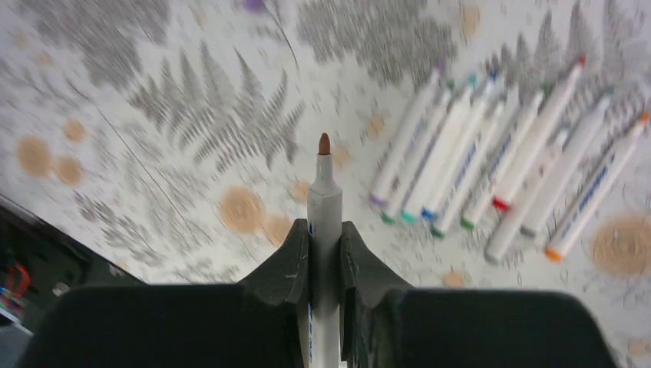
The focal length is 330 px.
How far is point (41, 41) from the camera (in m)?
0.291
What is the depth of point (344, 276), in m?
0.091
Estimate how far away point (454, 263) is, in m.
0.255
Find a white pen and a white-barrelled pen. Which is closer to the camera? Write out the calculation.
White pen: at (590, 124), depth: about 21.7 cm
White-barrelled pen: at (324, 193), depth: about 11.7 cm
Compare the depths: 11.7 < 21.7
Answer: white-barrelled pen
